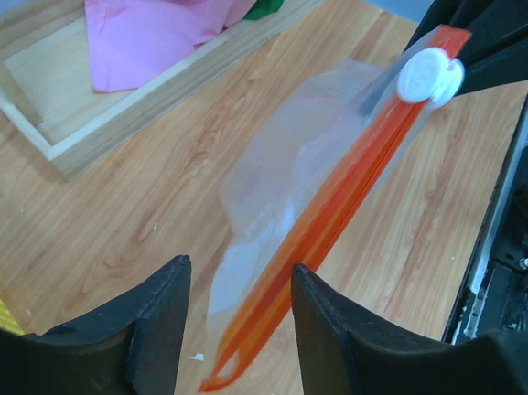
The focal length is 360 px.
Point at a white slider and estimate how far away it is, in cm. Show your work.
Position in the image: (433, 77)
Edge pixels: (406, 64), (453, 95)
Span in pixels = √((453 − 406)² + (95 − 64)²) = 56 px
Physical span ≈ 1.6 cm
Depth = focal length × physical span / span in pixels = 360 × 1.6 / 56 = 10.3 cm
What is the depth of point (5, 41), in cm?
48.7
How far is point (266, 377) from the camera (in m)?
0.376
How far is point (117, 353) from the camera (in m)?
0.064
